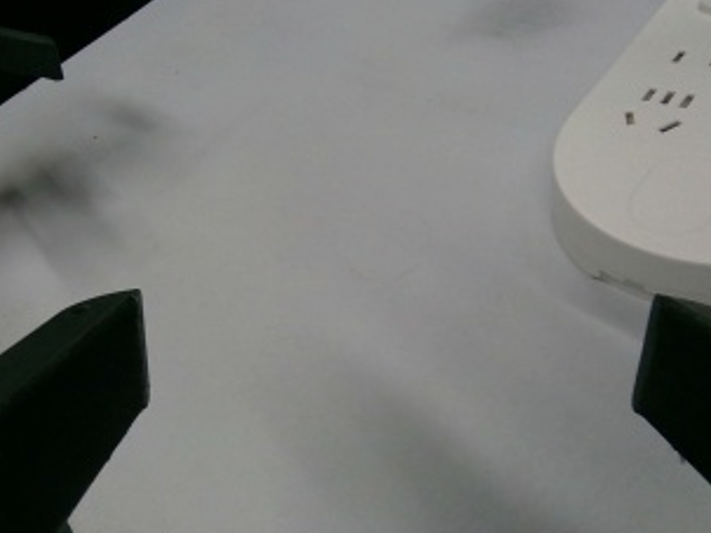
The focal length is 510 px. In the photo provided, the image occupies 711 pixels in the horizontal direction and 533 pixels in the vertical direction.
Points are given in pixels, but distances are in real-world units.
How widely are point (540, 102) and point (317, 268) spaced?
13.5 centimetres

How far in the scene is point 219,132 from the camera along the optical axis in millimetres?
330

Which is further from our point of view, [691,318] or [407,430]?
[407,430]

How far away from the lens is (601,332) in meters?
0.18

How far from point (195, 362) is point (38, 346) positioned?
0.528 feet

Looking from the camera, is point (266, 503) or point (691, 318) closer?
point (691, 318)

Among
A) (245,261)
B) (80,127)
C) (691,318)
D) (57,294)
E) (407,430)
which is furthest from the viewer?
(80,127)

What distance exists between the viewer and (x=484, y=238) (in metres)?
0.21

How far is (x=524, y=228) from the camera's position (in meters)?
0.21

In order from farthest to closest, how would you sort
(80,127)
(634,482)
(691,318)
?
(80,127), (634,482), (691,318)

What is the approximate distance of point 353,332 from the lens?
0.682 feet

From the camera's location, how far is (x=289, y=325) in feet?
0.72

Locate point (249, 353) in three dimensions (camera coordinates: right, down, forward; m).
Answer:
(-0.046, 0.038, 0.219)

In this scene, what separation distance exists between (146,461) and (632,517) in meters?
0.17

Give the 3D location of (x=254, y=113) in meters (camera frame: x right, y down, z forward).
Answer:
(-0.066, -0.099, 0.329)

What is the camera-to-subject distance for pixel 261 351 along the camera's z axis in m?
0.22

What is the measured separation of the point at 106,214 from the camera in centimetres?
31.7

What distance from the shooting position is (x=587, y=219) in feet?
0.55

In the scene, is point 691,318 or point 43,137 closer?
point 691,318

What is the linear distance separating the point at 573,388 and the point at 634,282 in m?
0.04

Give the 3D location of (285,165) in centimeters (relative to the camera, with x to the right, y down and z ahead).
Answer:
(-4.0, -5.7, 28.6)

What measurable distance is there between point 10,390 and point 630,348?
0.17m
